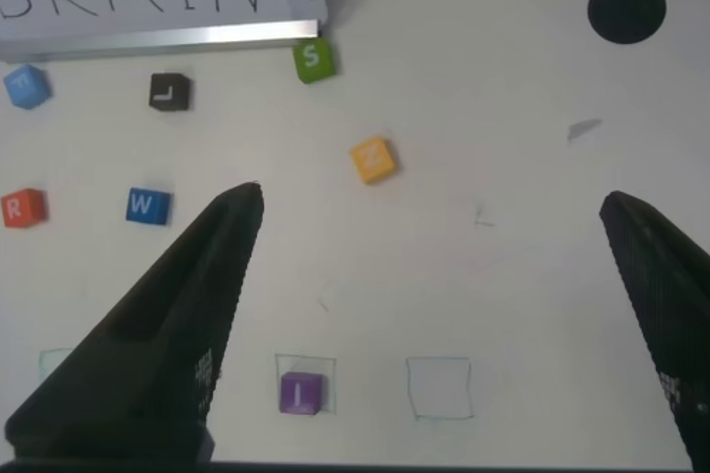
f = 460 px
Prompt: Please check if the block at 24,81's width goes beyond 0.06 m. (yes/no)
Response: No

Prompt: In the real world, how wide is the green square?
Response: 0.031 m

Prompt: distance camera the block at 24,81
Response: 0.427 m

